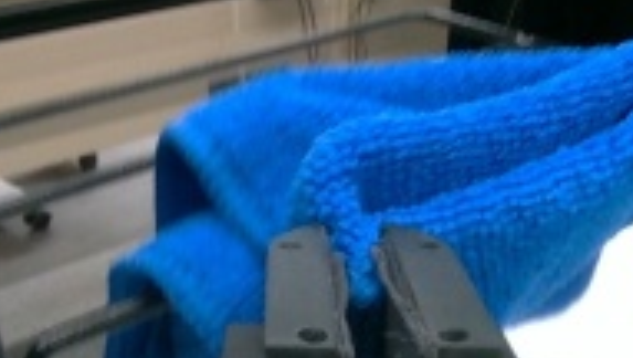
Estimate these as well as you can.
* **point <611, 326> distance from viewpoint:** 0.53 m
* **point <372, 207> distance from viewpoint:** 0.12 m
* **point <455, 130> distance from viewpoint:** 0.13 m
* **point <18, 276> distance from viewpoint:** 1.60 m
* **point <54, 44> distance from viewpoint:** 1.33 m
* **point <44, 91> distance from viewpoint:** 1.35 m
